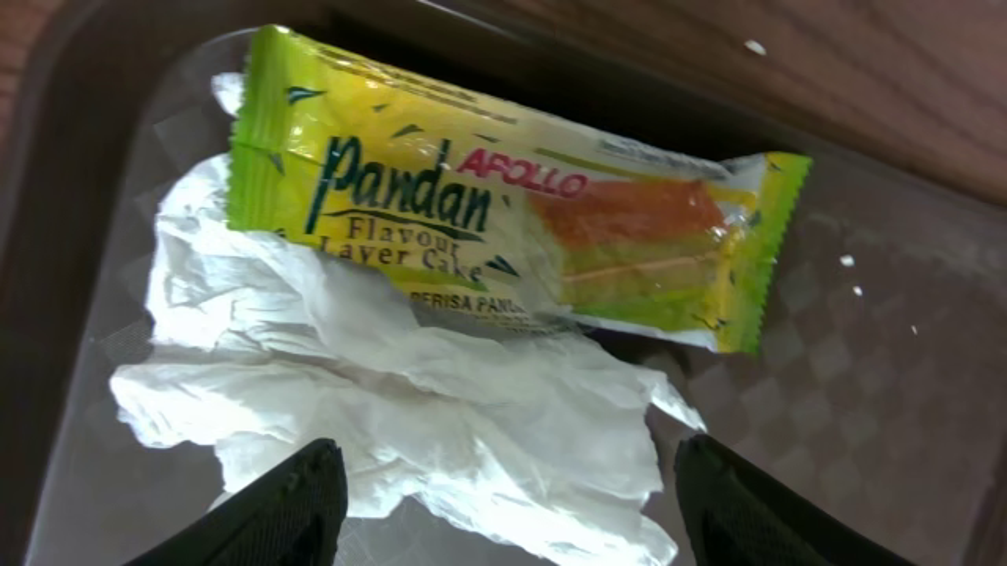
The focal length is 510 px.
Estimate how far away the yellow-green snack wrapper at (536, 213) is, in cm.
12.5
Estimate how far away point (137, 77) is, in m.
0.114
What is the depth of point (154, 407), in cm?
11.1
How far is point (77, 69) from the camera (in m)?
0.110
